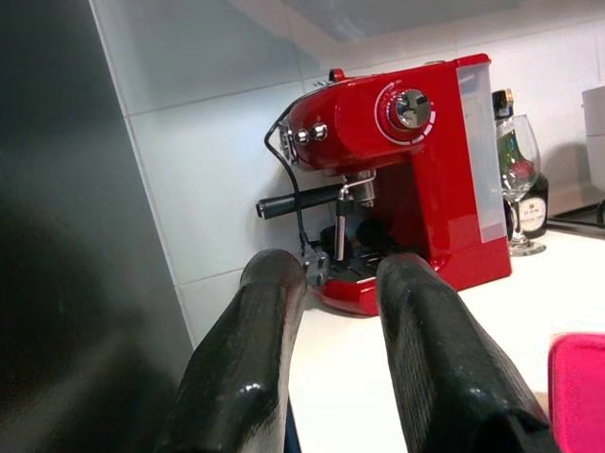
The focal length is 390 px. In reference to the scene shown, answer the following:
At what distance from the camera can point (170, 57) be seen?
0.629 meters

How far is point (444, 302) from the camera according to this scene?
0.071m

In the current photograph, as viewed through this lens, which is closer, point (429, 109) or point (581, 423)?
point (581, 423)

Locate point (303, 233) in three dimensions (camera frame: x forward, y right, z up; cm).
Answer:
(53.1, 0.2, -1.0)

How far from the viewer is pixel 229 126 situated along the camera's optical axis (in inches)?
25.77

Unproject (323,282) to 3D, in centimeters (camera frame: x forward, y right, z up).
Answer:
(50.3, 2.7, -7.3)

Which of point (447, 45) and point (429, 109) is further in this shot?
point (447, 45)

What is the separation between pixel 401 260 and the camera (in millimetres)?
93

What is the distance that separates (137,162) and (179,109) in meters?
0.110

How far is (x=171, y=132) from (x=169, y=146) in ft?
0.073

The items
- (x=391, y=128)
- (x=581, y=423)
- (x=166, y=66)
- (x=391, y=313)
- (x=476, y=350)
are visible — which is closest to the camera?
(x=476, y=350)

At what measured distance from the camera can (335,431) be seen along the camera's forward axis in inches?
11.52

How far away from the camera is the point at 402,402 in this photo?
0.256 feet

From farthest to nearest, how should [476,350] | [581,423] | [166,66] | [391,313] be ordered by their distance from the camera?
[166,66]
[581,423]
[391,313]
[476,350]

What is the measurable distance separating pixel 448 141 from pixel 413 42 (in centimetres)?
32.2

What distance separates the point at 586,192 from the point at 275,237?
0.639 m

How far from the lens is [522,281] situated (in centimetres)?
48.5

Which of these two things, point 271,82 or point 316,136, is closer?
point 316,136

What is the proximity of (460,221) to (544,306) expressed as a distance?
134 mm

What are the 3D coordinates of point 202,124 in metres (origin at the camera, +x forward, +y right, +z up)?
(0.648, -0.167, 0.170)

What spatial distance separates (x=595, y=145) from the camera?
59.7cm

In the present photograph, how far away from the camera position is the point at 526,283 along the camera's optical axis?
476 mm
